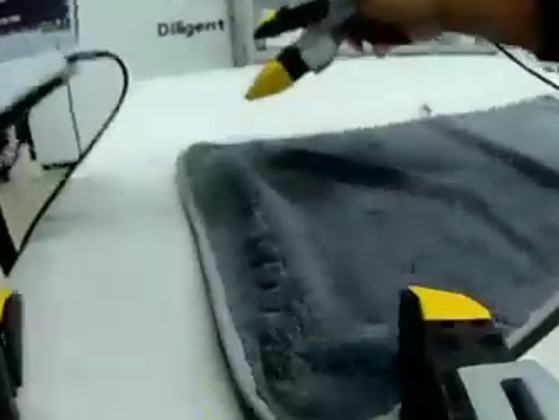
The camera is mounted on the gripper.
how far the point at (126, 200) from the point at (133, 316)
(a) 251 mm
(b) 87 mm
(c) 426 mm
(d) 148 mm
=> d
camera distance: the grey fluffy towel at (420, 225) less than the white table at (118, 289)?
(a) Yes
(b) No
=> b
Length of the straight line joining the white table at (118, 289) and the grey fluffy towel at (420, 225)?
(a) 206 mm
(b) 99 mm
=> a
Is the point at (133, 316) farther from the camera than the point at (136, 163), or is it the other way around?
(a) the point at (136, 163)
(b) the point at (133, 316)
=> a
